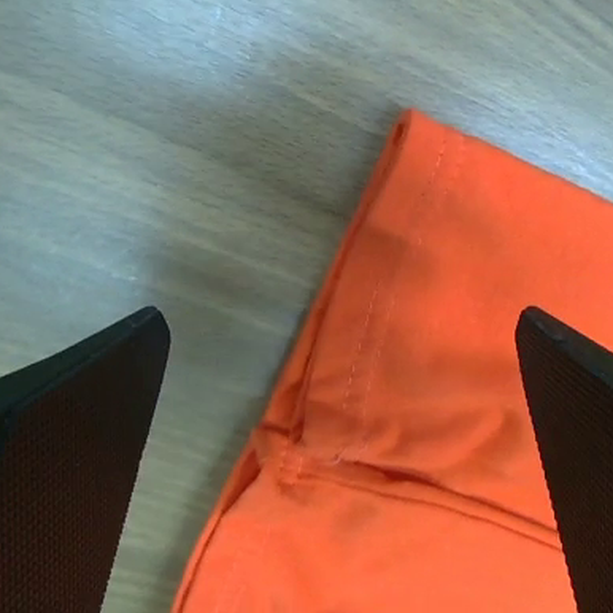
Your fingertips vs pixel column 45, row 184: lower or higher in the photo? lower
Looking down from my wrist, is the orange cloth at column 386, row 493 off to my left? no
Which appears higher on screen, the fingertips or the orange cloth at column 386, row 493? the fingertips
